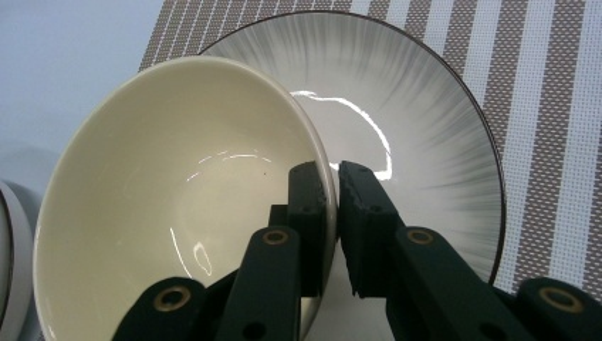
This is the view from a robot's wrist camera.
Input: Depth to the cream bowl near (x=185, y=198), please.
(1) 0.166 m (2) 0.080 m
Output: (1)
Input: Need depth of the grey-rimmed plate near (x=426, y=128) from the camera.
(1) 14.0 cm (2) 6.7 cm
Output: (1)
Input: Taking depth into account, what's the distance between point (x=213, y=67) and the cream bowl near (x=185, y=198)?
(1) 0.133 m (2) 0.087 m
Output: (2)
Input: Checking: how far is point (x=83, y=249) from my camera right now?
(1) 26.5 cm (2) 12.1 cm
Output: (2)
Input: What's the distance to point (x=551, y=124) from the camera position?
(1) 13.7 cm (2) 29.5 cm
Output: (1)
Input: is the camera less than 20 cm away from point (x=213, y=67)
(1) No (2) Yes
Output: (2)
